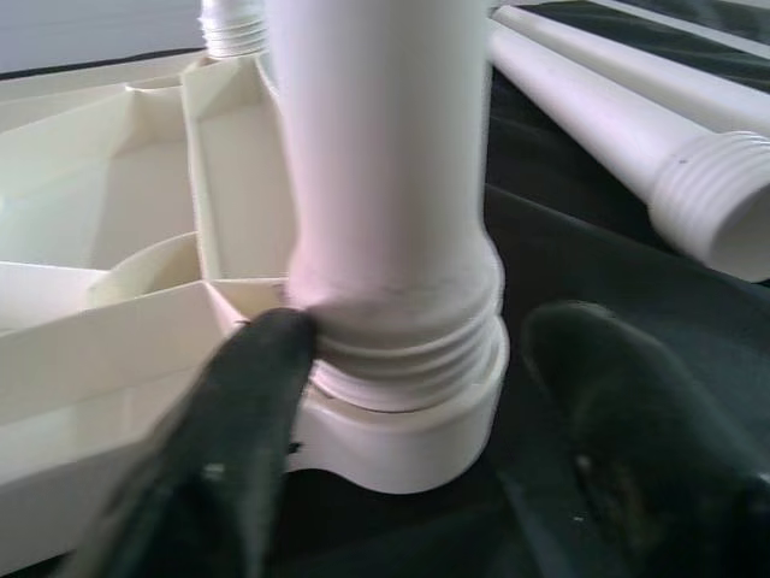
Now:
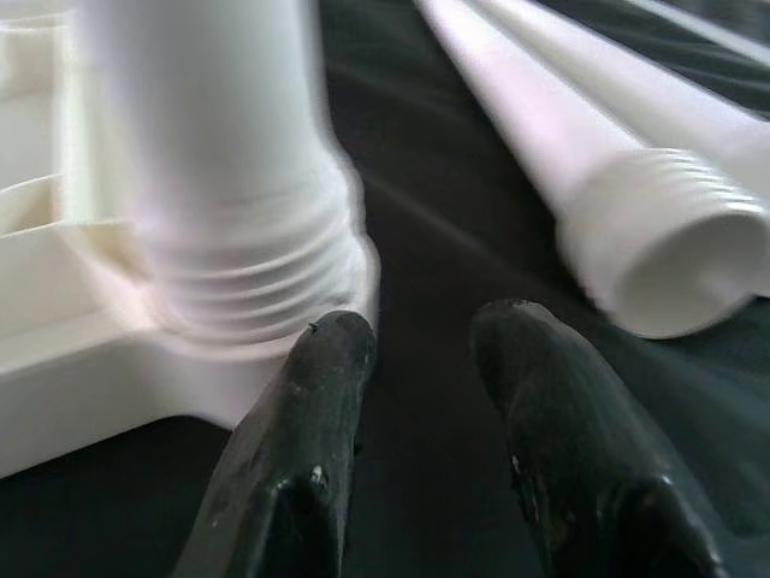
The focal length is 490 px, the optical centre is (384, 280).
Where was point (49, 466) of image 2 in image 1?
hidden
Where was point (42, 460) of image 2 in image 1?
hidden
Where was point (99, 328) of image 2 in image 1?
hidden
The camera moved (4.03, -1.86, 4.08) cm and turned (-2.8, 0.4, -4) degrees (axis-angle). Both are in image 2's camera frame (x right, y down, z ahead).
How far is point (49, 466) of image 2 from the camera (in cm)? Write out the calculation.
Same point in image 1: hidden, so can't triangulate
Depth by eye ≈ 12.6 cm
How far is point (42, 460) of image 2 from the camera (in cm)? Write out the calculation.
Same point in image 1: hidden, so can't triangulate
Depth by eye ≈ 12.6 cm
